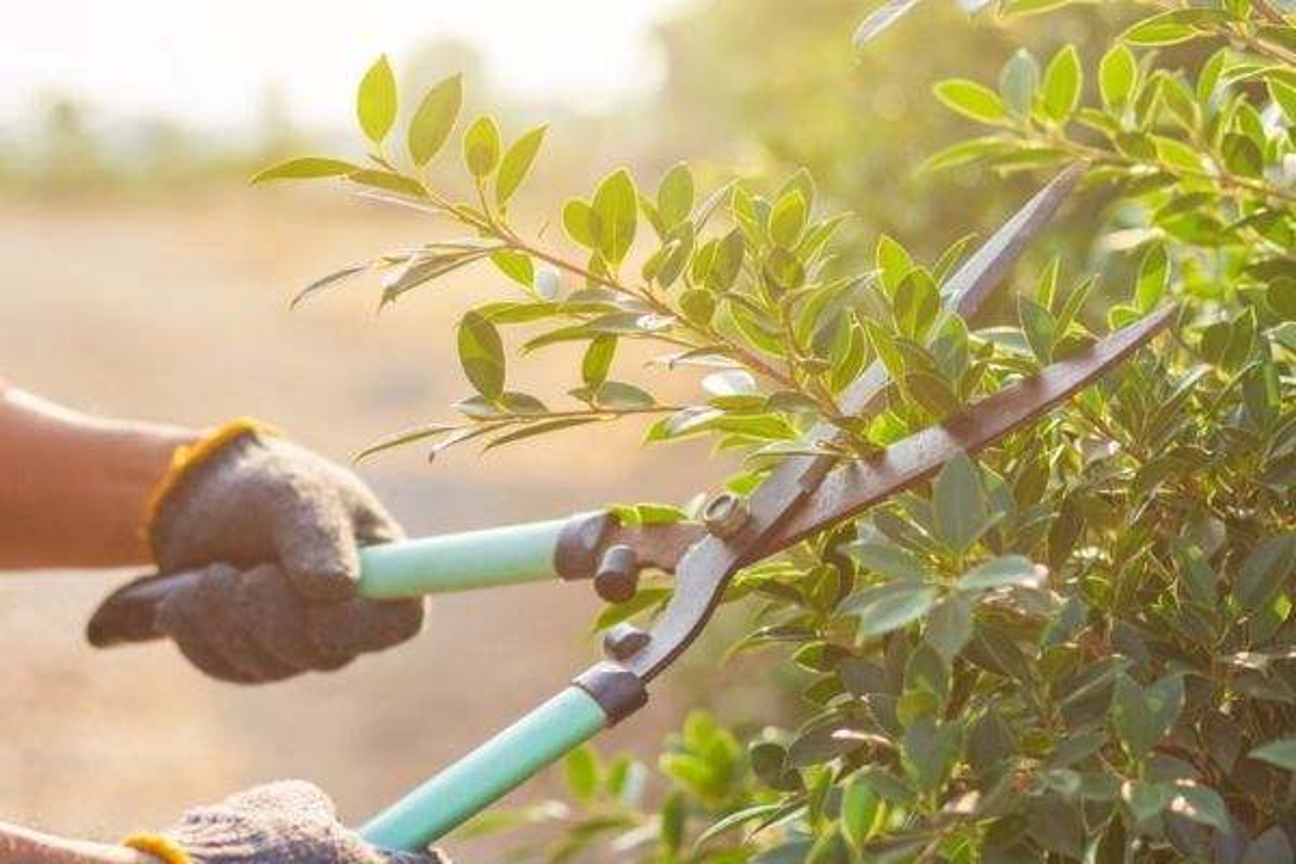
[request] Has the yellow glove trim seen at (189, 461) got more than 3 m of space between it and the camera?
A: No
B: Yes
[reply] A
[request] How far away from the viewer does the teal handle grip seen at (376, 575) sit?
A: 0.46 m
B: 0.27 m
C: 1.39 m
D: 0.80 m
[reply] C
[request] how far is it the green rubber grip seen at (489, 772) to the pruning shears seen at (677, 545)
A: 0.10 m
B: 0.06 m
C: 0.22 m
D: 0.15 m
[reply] D
